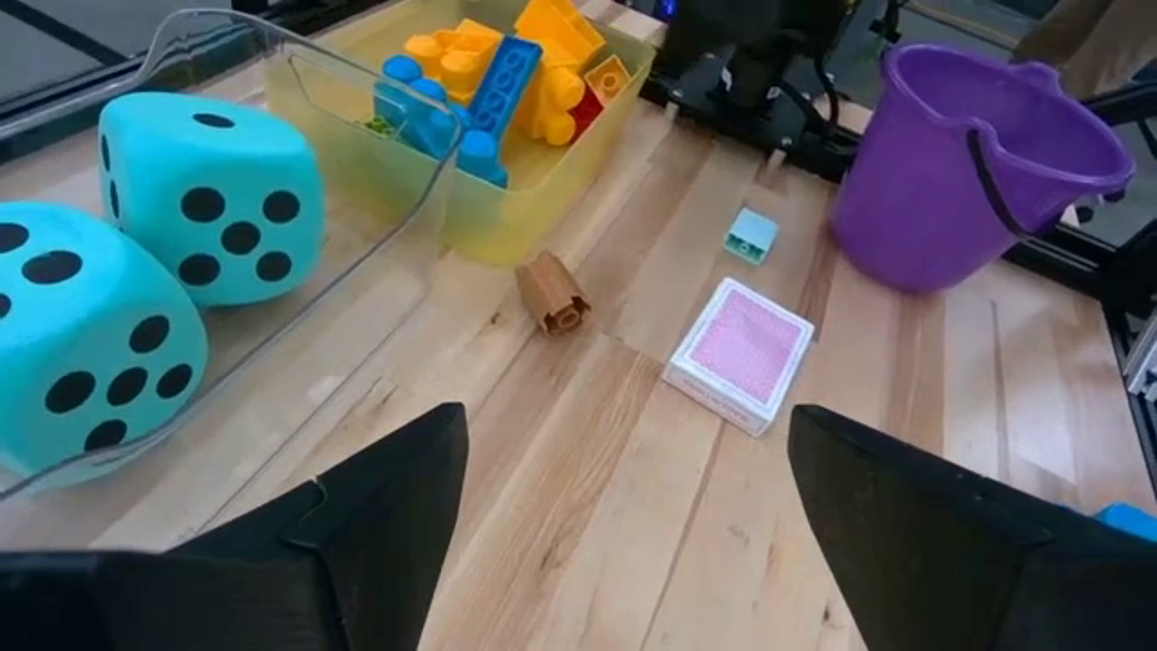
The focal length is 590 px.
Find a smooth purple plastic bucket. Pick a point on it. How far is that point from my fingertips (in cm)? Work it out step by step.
Where the fingertips would meet: at (636, 433), depth ≈ 11.0 cm
Smooth purple plastic bucket: at (986, 150), depth ≈ 33.3 cm
Forward = object depth − fingertip depth = 33.3 − 11.0 = 22.3 cm
Right of the fingertips ≈ 22.2 cm
Down from the fingertips ≈ -12.3 cm
Distance = √(forward² + right² + down²) = √(22.3² + 22.2² + (-12.3)²) = 33.8 cm
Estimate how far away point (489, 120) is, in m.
0.423
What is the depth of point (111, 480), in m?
0.248
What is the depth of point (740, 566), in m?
0.283
